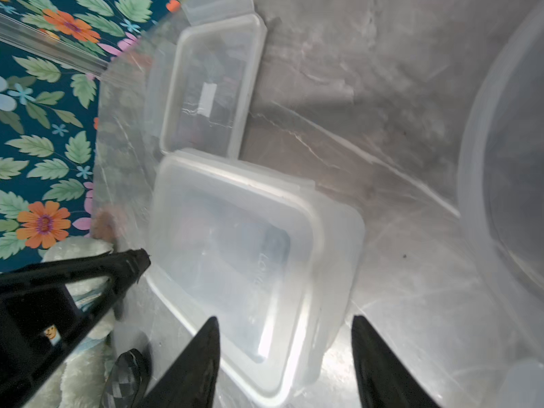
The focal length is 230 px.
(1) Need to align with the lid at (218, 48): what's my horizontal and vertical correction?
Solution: Roughly 7.9 centimeters to the left and 11.9 centimeters up.
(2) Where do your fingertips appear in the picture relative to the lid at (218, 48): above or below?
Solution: The fingertips appear below the lid at (218, 48) in the picture.
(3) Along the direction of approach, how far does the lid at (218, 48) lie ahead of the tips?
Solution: I'd say 28.1 centimeters.
